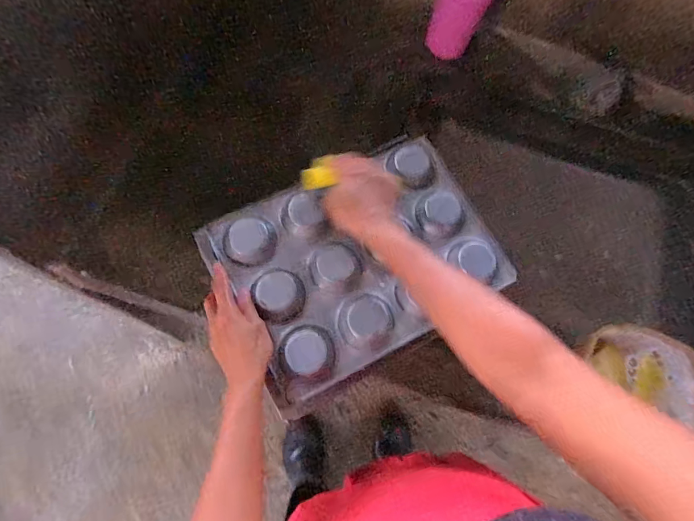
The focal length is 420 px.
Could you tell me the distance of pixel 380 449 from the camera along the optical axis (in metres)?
1.218

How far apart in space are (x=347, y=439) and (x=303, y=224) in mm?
896

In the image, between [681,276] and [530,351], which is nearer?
[530,351]

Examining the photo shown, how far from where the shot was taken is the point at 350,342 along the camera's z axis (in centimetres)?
48.6

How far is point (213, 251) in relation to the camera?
1.675 feet

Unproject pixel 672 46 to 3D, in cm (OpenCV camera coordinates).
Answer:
(56.2, -37.0, 69.9)

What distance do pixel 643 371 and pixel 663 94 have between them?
20.26 inches

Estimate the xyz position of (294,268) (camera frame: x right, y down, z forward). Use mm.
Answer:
(-65, 10, 516)

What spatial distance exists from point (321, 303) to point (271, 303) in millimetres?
60

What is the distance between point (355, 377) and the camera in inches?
49.43

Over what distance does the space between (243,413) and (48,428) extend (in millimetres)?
1146

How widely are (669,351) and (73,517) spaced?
4.702 ft

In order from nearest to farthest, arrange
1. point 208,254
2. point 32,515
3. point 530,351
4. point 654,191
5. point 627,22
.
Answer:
point 530,351 < point 208,254 < point 627,22 < point 654,191 < point 32,515

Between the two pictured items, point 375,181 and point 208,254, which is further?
point 208,254

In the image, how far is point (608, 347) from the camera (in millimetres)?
564

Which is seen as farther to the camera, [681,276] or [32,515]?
[32,515]

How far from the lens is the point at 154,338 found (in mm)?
1284

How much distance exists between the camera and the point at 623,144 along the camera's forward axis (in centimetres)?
81.5

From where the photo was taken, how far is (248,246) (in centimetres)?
51.7

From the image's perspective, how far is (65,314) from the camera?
1.290 m

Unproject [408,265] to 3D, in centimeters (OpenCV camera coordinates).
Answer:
(6.4, 0.6, 43.5)

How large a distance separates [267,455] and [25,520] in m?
0.656

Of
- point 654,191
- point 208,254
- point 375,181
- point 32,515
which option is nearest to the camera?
point 375,181
